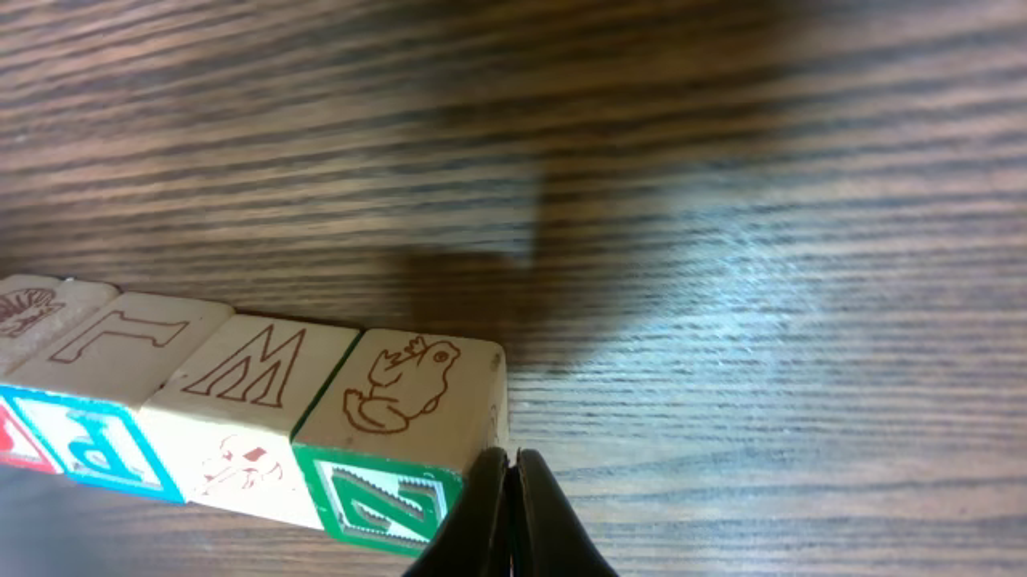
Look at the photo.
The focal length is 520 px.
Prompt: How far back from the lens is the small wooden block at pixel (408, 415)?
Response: 8.9 centimeters

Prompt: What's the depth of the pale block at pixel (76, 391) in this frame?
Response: 9.4 centimeters

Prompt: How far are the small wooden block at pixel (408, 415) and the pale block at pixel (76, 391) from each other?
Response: 6.2 centimeters

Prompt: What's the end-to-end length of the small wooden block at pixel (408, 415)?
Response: 4.5 centimeters

